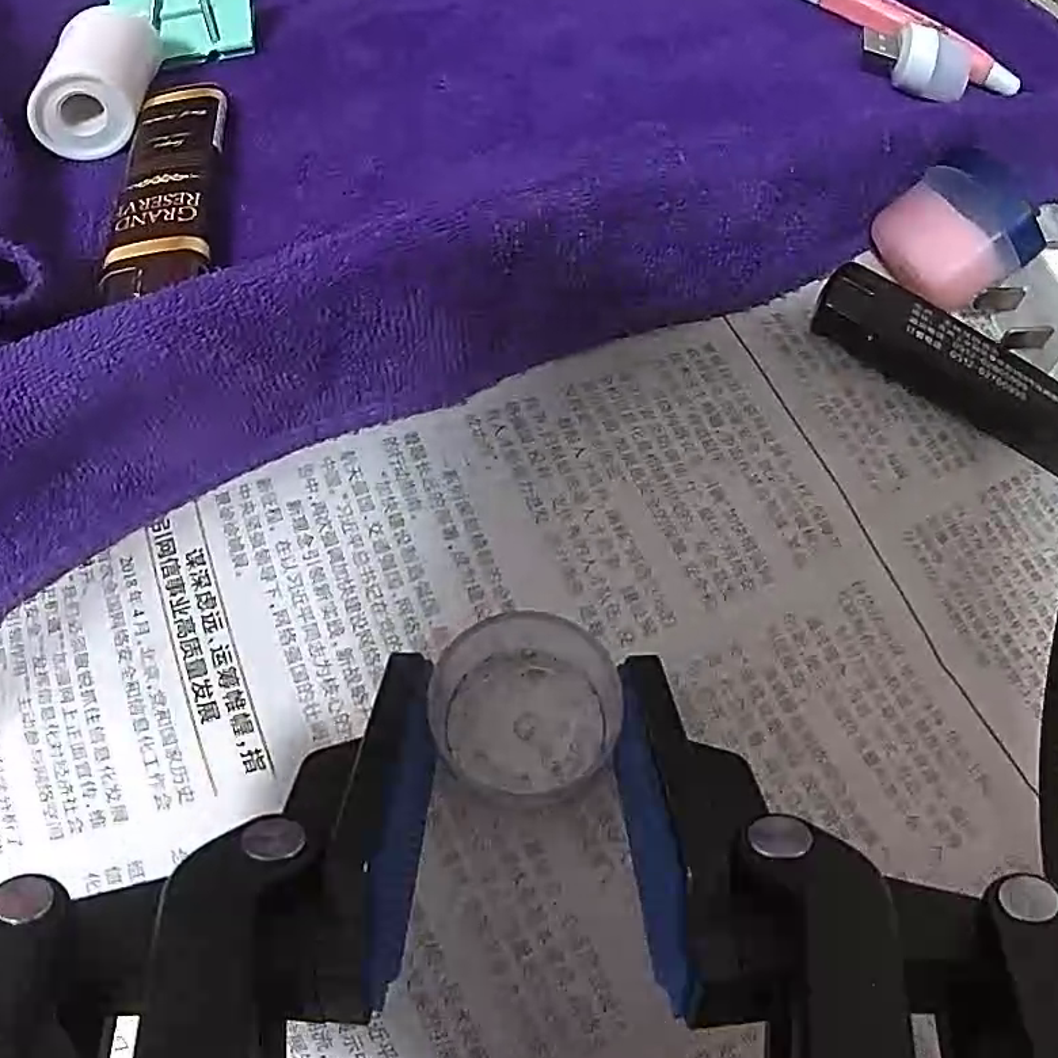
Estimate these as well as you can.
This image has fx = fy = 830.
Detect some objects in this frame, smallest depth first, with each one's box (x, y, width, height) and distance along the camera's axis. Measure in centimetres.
- black cylindrical tube: [99, 85, 130, 219]; 15.1 cm
- white tape roll: [27, 5, 134, 155]; 16.9 cm

